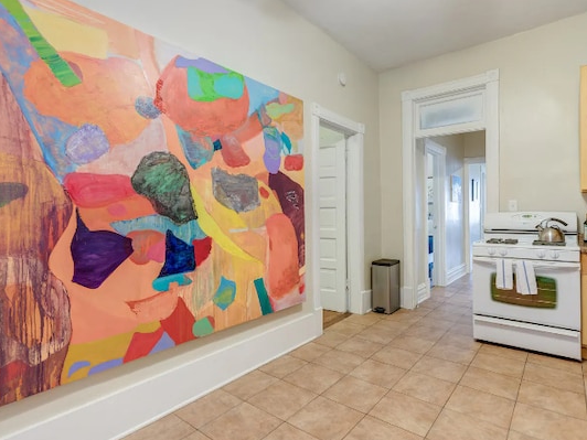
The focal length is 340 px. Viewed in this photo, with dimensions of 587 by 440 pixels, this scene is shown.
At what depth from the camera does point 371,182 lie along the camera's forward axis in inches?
164

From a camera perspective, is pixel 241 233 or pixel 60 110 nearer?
pixel 60 110

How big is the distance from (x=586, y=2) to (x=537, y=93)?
2.55 ft

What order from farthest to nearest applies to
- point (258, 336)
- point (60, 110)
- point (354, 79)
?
point (354, 79)
point (258, 336)
point (60, 110)

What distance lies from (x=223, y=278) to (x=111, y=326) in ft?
2.44

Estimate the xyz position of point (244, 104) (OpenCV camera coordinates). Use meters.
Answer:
(-0.36, -0.86, 2.49)

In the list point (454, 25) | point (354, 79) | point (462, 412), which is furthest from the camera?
point (354, 79)

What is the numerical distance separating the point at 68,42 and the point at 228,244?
4.66 feet

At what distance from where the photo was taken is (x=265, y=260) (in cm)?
268

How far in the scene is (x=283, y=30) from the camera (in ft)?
9.46

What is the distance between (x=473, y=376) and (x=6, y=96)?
3.21 metres

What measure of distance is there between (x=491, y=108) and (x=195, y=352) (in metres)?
3.70

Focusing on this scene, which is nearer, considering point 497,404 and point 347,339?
point 497,404

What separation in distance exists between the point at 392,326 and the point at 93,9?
352cm

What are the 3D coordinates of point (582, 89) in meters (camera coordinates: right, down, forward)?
(2.53, -1.14, 2.87)

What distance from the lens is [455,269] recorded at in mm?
5763

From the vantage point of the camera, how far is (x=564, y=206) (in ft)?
10.4

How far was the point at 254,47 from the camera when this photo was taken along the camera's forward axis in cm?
262

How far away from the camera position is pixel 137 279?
1902 mm

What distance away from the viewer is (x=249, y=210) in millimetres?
2554

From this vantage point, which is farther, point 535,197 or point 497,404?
point 535,197

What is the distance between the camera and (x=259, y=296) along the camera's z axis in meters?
2.62

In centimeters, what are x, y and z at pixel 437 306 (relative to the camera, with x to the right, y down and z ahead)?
(183, 109, 424)
